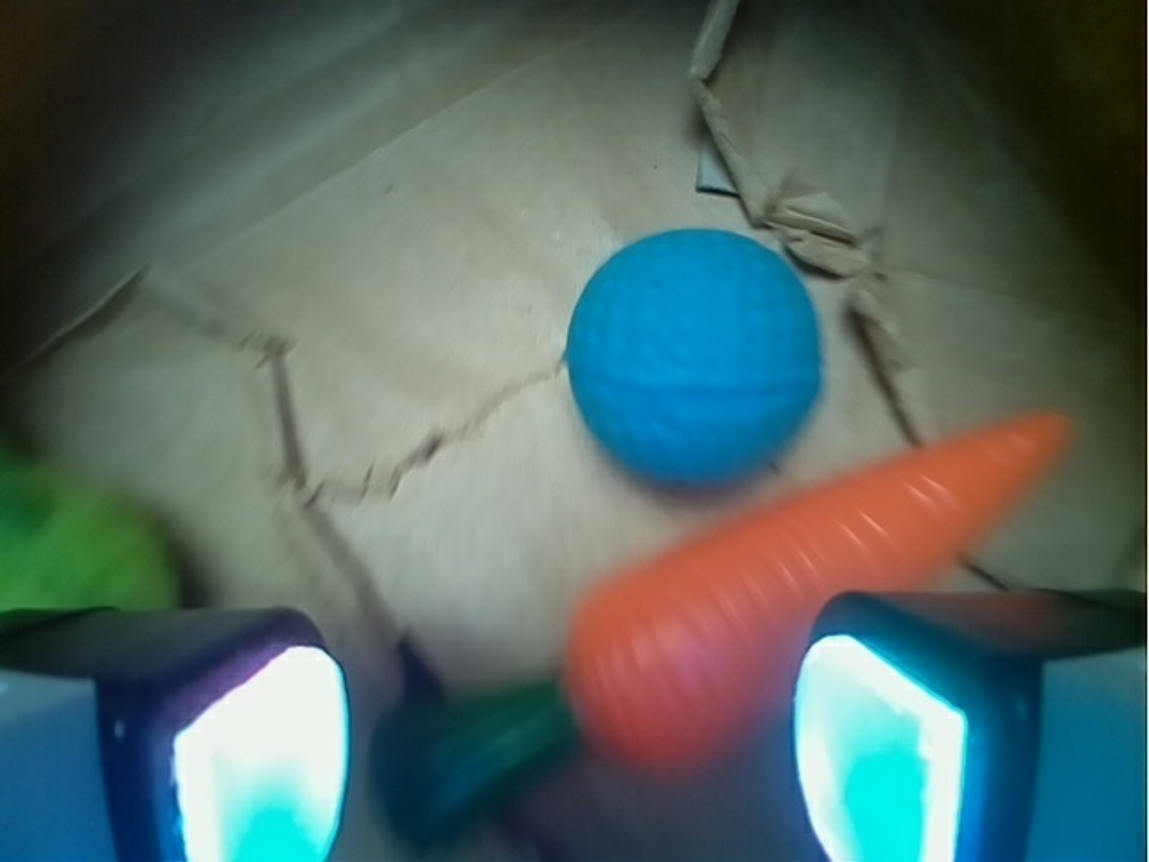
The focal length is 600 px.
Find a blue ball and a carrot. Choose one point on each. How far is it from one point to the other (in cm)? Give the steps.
Blue ball: pixel (695, 352), depth ≈ 8.7 cm
Carrot: pixel (808, 579), depth ≈ 8.9 cm
Gap across the image ≈ 3.9 cm
Depth gap = 8.9 − 8.7 = 0.2 cm
Total distance = √(gap across the image² + depth gap²) = √(3.9² + 0.2²) = 3.9 cm
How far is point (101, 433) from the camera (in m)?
0.118
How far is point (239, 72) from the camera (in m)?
0.120
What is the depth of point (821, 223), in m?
0.115
